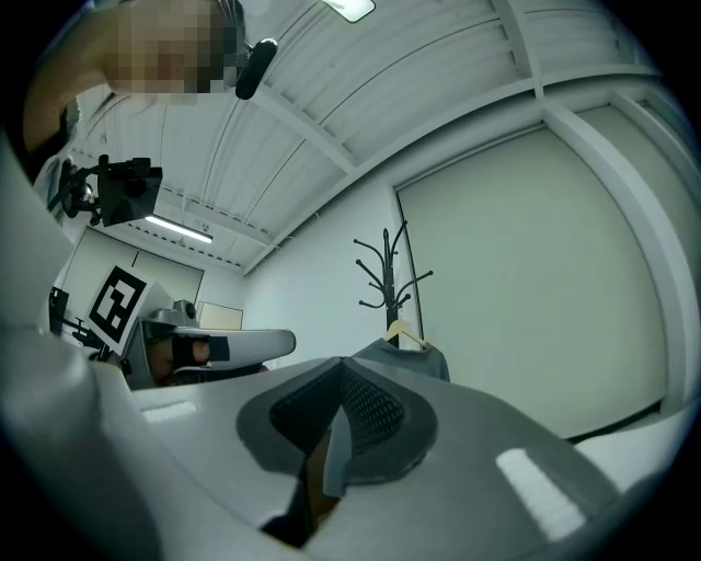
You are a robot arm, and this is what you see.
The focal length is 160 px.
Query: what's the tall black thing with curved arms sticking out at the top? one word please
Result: rack
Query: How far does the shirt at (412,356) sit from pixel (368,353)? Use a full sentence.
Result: From pixel (368,353) to the shirt at (412,356) it is 17.3 cm.
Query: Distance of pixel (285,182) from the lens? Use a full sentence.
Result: The camera sees pixel (285,182) at a depth of 173.8 cm.
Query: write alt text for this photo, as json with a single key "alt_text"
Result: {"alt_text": "fisheye view from a gripper in a white room, with a black coat rack by large covered windows and a person with a blurred face at the top left"}
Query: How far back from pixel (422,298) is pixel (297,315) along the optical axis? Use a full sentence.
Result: Behind pixel (422,298), at a greater camera distance, sits pixel (297,315), by 69.7 cm.
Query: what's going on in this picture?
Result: it's a wide fisheye shot from a gripper looking up into a white room with a beamed ceiling, a coat rack with a grey garment hanging on it, and a person whose face is pixelated leaning in at the top left.
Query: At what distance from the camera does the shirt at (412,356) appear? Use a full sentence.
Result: The camera is separated from the shirt at (412,356) by 55.9 cm.
